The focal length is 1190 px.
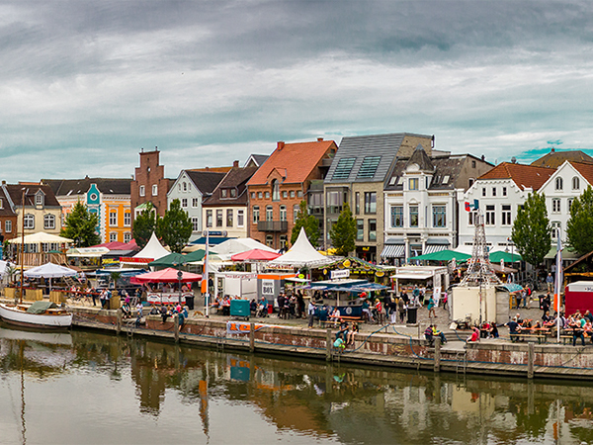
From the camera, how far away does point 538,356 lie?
33639 millimetres

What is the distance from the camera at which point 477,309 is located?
37.8m

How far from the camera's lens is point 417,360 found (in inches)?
1411

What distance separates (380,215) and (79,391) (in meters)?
38.9

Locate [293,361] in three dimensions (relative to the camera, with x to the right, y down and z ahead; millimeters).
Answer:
(-54, 4619, 39934)

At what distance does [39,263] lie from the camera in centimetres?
8329

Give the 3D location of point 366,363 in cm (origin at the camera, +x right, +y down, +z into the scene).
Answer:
(223, 444, 3749)

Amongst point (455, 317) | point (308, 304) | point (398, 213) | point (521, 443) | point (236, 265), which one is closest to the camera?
point (521, 443)

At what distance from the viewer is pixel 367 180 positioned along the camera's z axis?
74.1 meters

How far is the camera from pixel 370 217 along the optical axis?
2906 inches

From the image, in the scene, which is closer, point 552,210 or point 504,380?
point 504,380

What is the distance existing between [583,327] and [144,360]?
1594 centimetres

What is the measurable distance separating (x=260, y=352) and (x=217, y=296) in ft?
34.0

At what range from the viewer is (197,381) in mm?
37356

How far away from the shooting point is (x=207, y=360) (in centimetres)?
4150

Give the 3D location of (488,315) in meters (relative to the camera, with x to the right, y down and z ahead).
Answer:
(6.19, 3.02, 37.81)

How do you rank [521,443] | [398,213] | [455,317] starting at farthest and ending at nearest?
[398,213] → [455,317] → [521,443]

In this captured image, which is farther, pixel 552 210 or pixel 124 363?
pixel 552 210

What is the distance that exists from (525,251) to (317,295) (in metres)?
15.1

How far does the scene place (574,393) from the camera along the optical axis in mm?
32193

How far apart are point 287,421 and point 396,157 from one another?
151 feet

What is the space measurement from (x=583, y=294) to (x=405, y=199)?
3397cm

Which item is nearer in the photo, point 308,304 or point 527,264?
point 308,304
